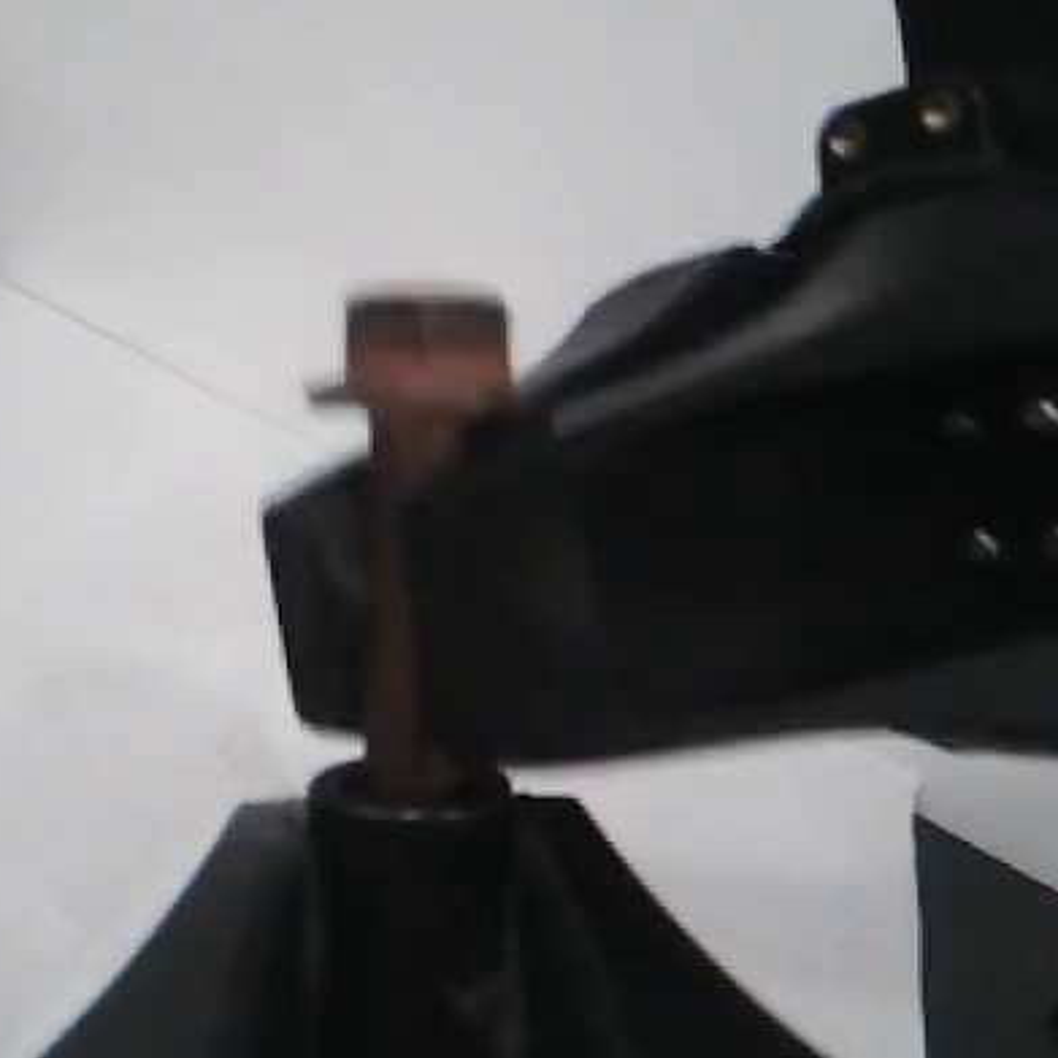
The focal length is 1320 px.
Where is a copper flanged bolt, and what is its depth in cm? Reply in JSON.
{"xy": [428, 350], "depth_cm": 11.1}
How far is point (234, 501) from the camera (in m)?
0.687
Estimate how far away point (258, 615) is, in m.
0.615
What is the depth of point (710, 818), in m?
0.618
